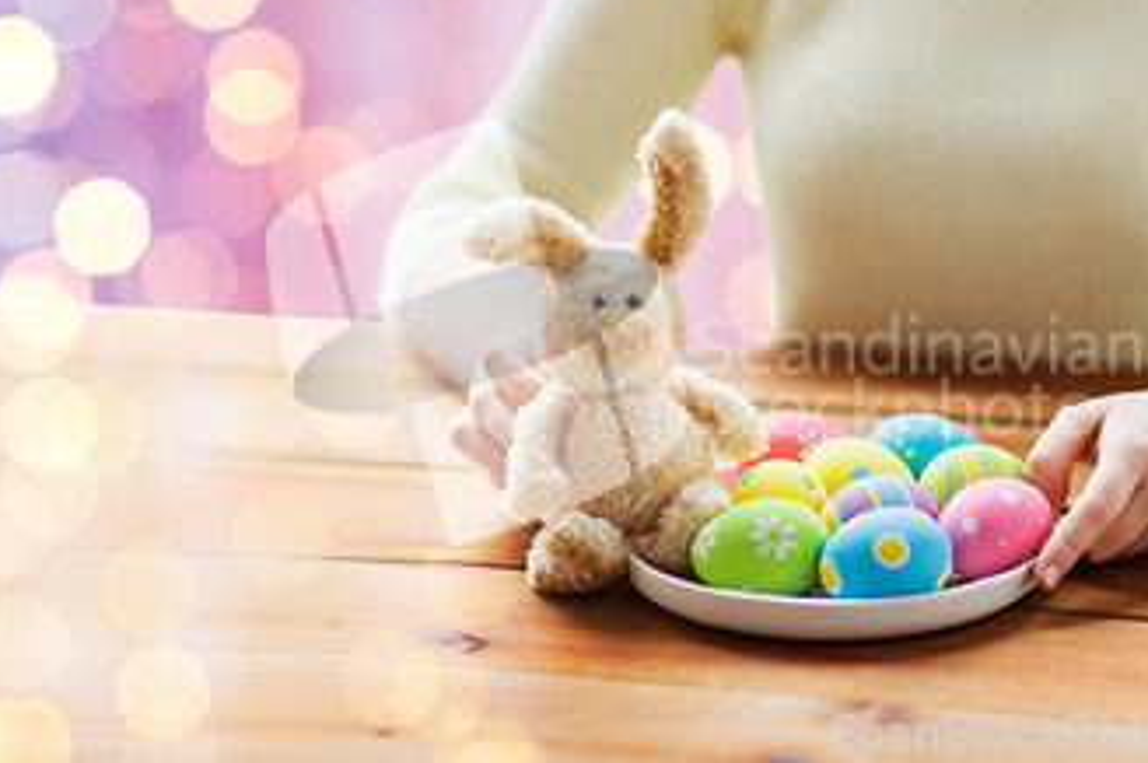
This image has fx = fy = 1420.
Q: How far does the green easter egg seen at (761, 547) extend at its longest? Use a full sentence.
A: At its longest, the green easter egg seen at (761, 547) measures roughly 5.8 cm.
Q: width of the plush bunny toy? Use a full sentence.
A: The true width of the plush bunny toy is 10.0 cm.
Q: How wide is the pink easter egg seen at (995, 526), for grasping purposes? Use a full sentence.
A: The real-world width of the pink easter egg seen at (995, 526) is close to 4.3 cm.
